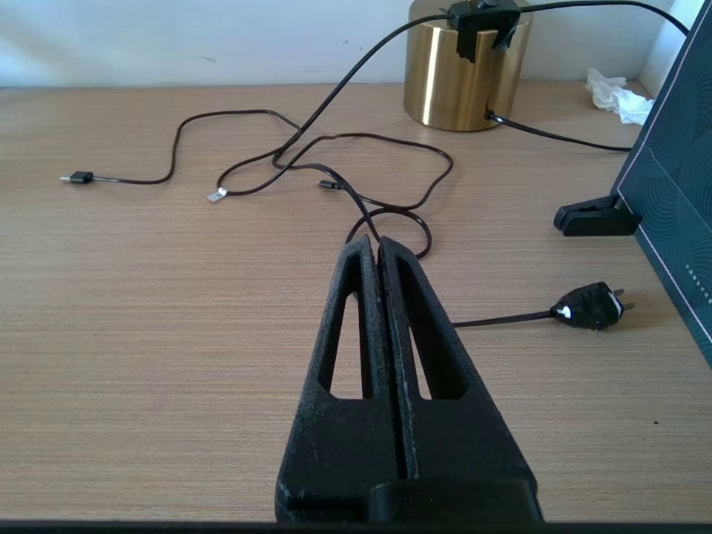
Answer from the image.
which of the surface at (599, 112) and the black plug at (589, 306) does the camera see from farther away
(A) the black plug at (589, 306)
(B) the surface at (599, 112)
B
How far into the scene is the surface at (524, 162), counting from the camera?
(A) 8 cm
(B) 15 cm
(C) 27 cm
(D) 49 cm
D
Who's closer to the camera, the surface at (565, 466) or the surface at (144, 267)?
(A) the surface at (565, 466)
(B) the surface at (144, 267)
A
What is the Euclidean distance between the black plug at (589, 306) and the surface at (144, 267)?
(A) 34 cm
(B) 55 cm
A
How far from the camera would you say the surface at (92, 26) is?
(A) 55 cm
(B) 25 cm
A
Please report the distance between the lens and the surface at (578, 116).
(A) 55 cm
(B) 90 cm
A
Please report the distance between the lens and the surface at (325, 250).
(A) 22 cm
(B) 40 cm
(C) 72 cm
(D) 130 cm
B
